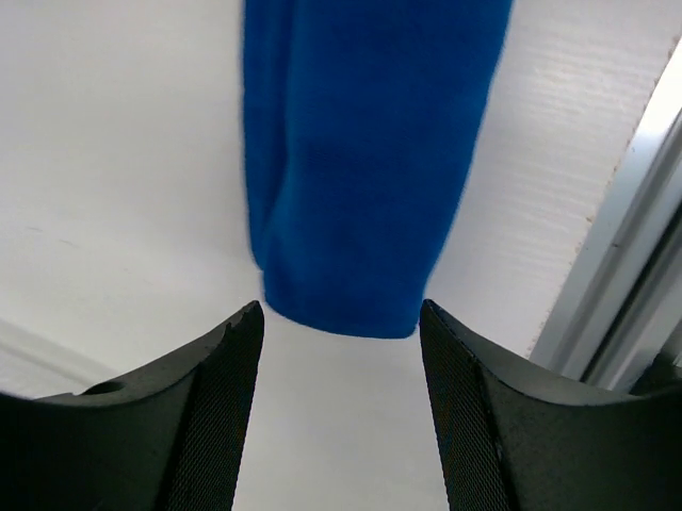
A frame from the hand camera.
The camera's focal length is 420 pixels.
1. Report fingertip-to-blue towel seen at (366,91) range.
8.8 cm
